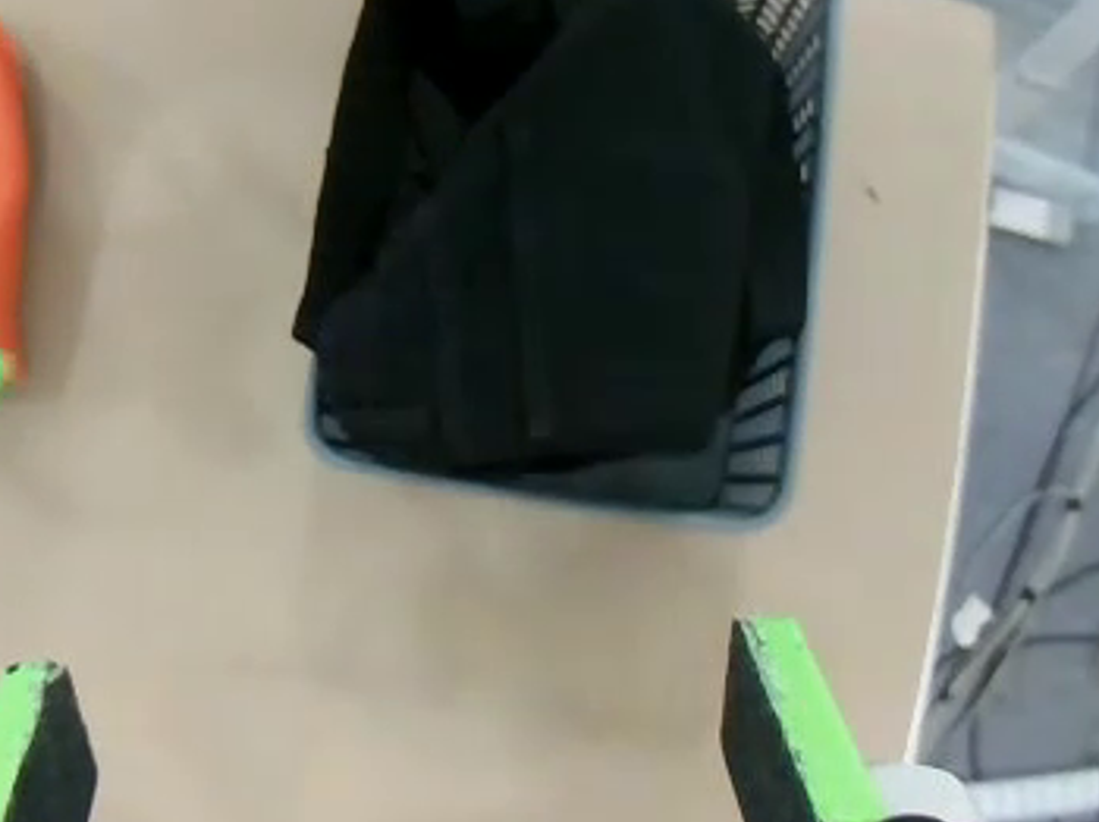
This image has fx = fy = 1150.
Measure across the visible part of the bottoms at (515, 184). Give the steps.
Real size ≈ 22.2 cm
Endpoints: (326, 158), (808, 225)
Size in the image = √((808 - 326)² + (225 - 158)²) = 487 px
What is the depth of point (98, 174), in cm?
66.2
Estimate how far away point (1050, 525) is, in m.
1.47
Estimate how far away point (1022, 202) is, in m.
1.51
